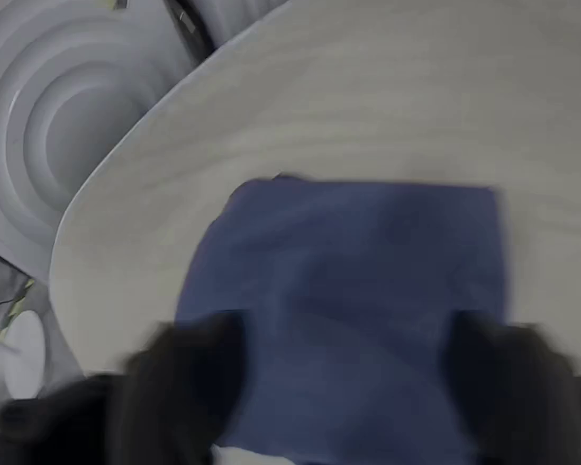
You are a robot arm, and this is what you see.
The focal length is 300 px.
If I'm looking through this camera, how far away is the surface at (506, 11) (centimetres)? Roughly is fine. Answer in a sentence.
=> The distance between the lens and the surface at (506, 11) is 32 centimetres.
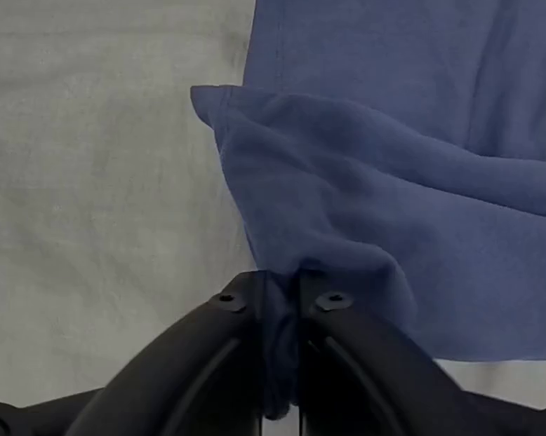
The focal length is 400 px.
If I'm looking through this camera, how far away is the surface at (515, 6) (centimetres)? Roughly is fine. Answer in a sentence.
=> The distance between the lens and the surface at (515, 6) is 23 centimetres.
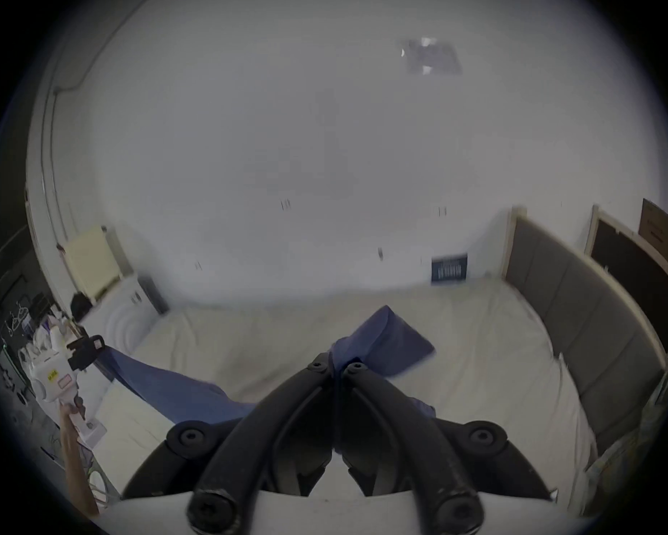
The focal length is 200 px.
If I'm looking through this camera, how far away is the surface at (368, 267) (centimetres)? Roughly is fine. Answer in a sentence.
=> The distance between the lens and the surface at (368, 267) is 83 centimetres.
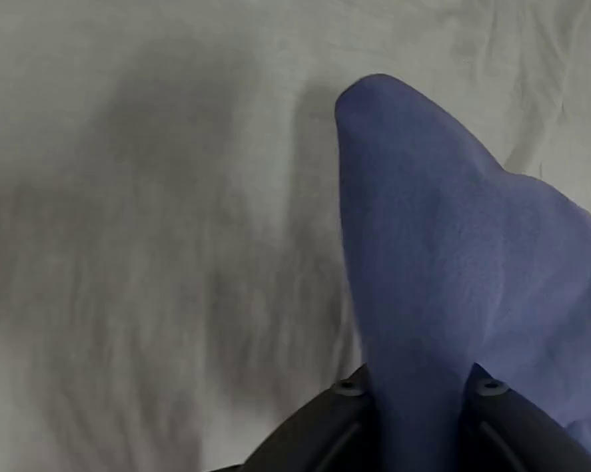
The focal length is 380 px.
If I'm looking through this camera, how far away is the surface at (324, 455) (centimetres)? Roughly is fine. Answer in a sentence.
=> The distance between the lens and the surface at (324, 455) is 7 centimetres.
